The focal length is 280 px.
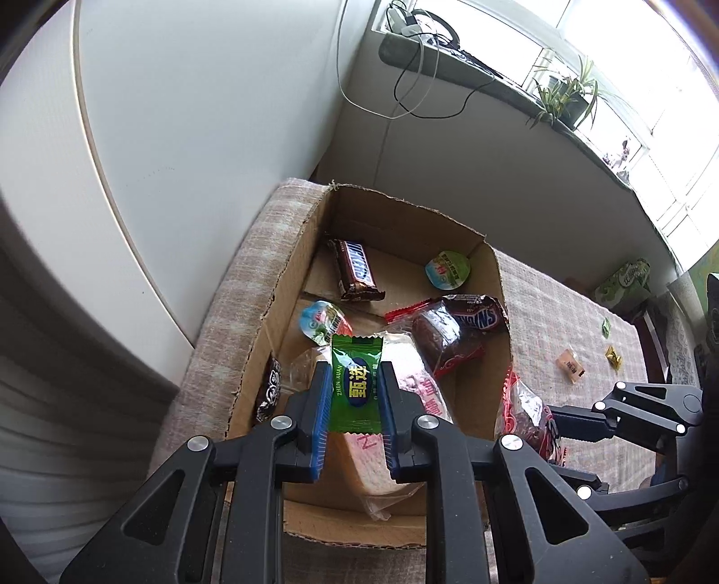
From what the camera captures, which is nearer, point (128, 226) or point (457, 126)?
point (128, 226)

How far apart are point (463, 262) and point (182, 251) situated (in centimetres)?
25.1

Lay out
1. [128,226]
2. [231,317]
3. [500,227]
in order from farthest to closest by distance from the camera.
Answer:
[500,227] > [231,317] > [128,226]

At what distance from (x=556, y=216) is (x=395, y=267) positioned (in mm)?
709

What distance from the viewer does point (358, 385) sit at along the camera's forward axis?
0.391 feet

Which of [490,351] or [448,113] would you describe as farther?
[448,113]

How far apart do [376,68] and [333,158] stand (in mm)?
278

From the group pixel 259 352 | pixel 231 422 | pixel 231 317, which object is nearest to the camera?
pixel 231 422

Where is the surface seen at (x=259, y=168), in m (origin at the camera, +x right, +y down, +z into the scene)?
(-0.095, -0.130, 0.243)

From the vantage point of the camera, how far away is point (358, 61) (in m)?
0.446

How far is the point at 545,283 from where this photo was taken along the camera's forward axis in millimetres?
353

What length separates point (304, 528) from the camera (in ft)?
0.343

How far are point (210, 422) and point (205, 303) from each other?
0.330 feet

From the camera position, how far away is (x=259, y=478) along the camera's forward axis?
5.4 centimetres

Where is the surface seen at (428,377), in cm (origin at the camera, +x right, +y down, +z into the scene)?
(5.2, 5.5, 18.3)

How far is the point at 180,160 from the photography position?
11.6cm

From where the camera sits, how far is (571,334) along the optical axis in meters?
0.315

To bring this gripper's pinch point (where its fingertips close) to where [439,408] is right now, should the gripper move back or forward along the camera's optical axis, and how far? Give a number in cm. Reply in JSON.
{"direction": "forward", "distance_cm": 3.9}

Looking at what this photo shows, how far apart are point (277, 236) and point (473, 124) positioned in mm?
558

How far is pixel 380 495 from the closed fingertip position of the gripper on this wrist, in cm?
8.1

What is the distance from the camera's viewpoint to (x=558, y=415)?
0.111 meters

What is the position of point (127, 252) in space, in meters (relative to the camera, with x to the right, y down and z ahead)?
(-0.103, -0.021, 0.093)

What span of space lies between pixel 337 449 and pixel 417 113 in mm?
661

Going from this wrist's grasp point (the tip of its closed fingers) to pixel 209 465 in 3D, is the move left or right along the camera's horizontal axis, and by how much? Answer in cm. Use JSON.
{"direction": "left", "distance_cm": 4.0}

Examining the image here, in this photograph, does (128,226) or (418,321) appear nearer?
(128,226)

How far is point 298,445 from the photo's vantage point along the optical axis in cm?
7.2

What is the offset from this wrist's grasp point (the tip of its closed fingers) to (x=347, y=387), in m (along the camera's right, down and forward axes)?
(-0.003, 0.005, -0.012)
